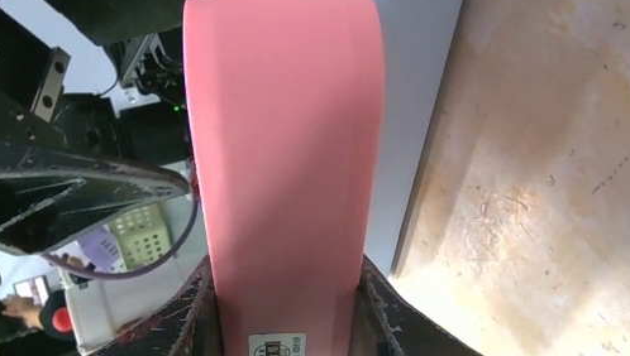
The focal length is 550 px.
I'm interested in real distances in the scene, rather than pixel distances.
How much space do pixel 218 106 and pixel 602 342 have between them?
0.435 feet

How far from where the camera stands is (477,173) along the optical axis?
0.610 feet

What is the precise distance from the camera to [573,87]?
5.58 inches

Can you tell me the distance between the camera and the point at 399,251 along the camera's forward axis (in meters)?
0.25

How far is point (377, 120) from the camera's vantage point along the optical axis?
93 millimetres

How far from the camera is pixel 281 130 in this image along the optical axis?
9.2 cm

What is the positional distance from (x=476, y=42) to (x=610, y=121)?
0.05 metres

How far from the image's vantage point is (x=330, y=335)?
0.12 metres

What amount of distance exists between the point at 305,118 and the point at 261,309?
0.157 ft

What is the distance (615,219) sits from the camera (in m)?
0.14

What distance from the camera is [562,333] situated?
0.556 feet

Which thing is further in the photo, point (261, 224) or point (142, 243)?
point (142, 243)

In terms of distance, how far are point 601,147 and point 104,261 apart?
2.778 ft

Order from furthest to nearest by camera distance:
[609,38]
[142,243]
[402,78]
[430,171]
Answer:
[142,243], [430,171], [402,78], [609,38]

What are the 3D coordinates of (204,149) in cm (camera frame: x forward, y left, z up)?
(9.4, 1.9, 0.5)

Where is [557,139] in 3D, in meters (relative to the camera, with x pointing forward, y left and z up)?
(0.151, -0.067, 0.011)

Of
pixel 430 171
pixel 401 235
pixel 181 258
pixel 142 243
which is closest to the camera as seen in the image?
pixel 430 171

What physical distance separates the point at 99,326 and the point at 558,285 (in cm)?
49.9

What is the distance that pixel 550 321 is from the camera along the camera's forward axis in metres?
0.17

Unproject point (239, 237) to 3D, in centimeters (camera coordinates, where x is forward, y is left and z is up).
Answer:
(10.5, 1.5, -1.2)

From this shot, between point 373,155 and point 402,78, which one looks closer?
point 373,155

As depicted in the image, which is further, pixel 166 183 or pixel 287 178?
pixel 166 183

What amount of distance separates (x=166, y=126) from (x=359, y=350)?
44.5 cm
